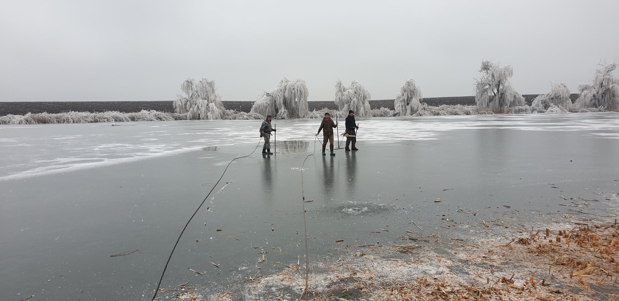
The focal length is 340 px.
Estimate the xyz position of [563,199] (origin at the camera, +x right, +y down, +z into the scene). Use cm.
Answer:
(402, 78, 544)

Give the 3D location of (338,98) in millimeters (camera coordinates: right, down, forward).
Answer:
(3660, -6564, 43281)

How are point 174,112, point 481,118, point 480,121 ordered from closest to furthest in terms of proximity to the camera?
point 480,121 < point 481,118 < point 174,112

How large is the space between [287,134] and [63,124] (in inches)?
1328

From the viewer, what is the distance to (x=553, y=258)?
3.39 m

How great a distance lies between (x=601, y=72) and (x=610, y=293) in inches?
2224

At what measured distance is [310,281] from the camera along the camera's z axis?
3090 millimetres

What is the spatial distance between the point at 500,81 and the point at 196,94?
38528 mm

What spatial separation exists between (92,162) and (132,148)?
3.68 metres

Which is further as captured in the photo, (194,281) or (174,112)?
(174,112)

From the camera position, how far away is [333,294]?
2.88 m

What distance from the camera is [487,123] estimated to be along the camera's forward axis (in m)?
26.4

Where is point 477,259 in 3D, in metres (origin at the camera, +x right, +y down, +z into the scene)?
(1.68, 1.09, 3.44)

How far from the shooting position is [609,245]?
3553mm

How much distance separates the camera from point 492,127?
2103 cm

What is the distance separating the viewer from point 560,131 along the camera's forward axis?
1748 cm

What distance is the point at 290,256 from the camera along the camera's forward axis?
11.8ft

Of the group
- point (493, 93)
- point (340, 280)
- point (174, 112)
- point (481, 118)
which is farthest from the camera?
point (174, 112)

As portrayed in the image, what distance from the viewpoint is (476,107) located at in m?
47.9

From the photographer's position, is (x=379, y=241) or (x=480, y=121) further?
(x=480, y=121)

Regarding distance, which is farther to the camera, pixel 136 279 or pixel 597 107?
pixel 597 107

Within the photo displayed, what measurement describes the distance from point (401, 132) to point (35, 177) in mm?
16395

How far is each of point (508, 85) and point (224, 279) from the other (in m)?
48.3
